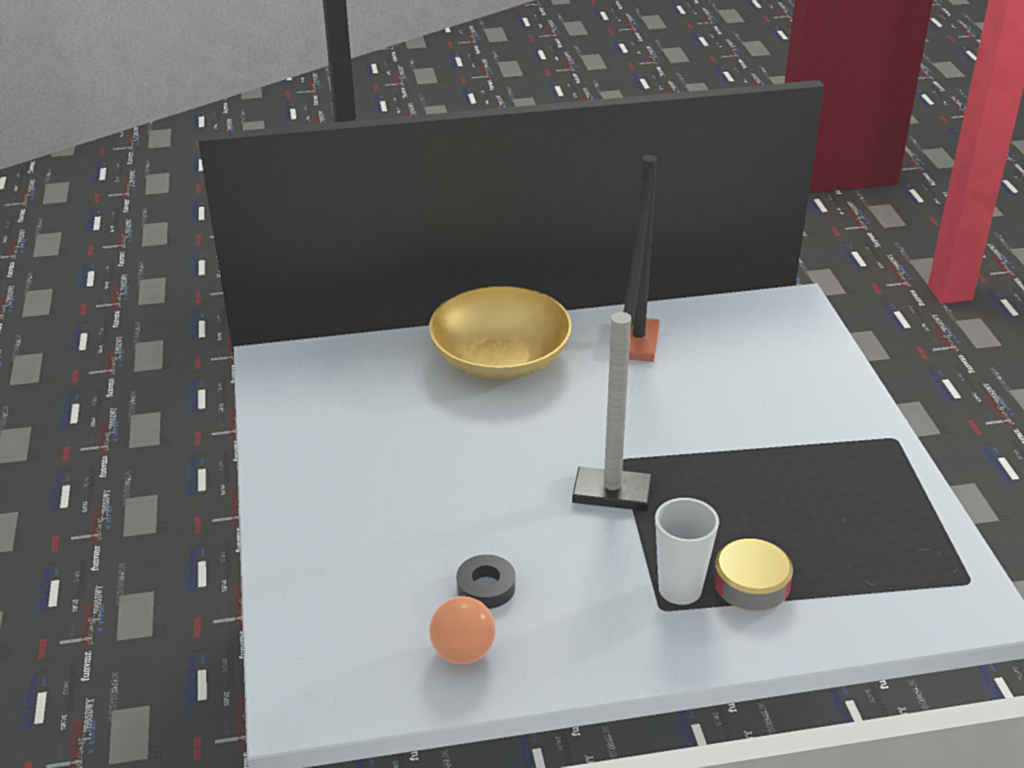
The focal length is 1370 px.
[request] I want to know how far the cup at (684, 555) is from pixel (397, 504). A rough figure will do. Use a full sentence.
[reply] The straight-line distance between the cup at (684, 555) and pixel (397, 504) is 38 centimeters.
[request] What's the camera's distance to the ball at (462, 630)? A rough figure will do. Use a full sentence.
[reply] The ball at (462, 630) sits 140 centimeters from the camera.
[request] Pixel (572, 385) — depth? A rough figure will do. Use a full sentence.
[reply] In camera coordinates, pixel (572, 385) has a depth of 183 centimeters.
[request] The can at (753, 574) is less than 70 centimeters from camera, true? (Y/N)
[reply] N
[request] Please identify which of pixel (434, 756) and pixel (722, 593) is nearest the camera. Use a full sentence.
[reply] Looking at pixel (434, 756) and pixel (722, 593), the camera sits closer to pixel (722, 593).
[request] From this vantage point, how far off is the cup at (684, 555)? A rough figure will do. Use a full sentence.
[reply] The cup at (684, 555) sits 146 centimeters from the camera.
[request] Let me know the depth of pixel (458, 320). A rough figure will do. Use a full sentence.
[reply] The z-distance from the camera to pixel (458, 320) is 191 centimeters.
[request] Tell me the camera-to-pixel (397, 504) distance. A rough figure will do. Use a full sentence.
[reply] Pixel (397, 504) appears at a camera distance of 165 centimeters.
